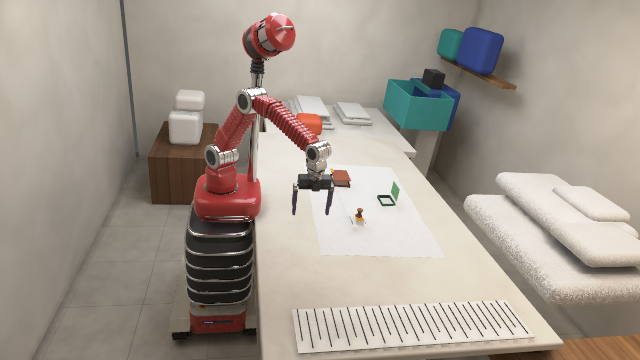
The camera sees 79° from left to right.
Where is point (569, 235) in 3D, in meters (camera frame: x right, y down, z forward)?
(1.138, 0.253, 1.785)

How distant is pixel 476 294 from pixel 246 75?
285.2 cm

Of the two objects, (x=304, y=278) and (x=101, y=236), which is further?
(x=101, y=236)

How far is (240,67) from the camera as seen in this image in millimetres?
3658

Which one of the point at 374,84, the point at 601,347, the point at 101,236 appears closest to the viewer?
the point at 601,347

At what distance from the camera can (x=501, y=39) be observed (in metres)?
3.03

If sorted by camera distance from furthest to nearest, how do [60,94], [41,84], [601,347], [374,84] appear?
[374,84], [60,94], [41,84], [601,347]

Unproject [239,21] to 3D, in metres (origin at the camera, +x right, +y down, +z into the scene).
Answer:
(-0.712, -1.403, 3.465)

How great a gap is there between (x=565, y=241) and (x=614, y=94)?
1224 millimetres

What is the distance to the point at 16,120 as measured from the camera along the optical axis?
1764 mm

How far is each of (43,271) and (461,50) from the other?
335.4cm

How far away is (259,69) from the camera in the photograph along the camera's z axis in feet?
5.96

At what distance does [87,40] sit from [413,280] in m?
2.51

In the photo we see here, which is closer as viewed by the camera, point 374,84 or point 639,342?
point 639,342

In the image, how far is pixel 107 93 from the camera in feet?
9.82

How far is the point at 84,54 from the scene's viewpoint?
2.52 m

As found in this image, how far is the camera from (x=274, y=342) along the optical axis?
4.412ft

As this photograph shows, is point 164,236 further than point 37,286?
Yes

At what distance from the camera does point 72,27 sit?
233.1 cm

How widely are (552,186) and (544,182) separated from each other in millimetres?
49

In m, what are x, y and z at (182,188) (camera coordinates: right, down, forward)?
(-1.131, 0.070, 3.222)

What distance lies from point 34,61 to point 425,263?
2118mm

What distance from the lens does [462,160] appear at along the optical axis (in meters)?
3.99
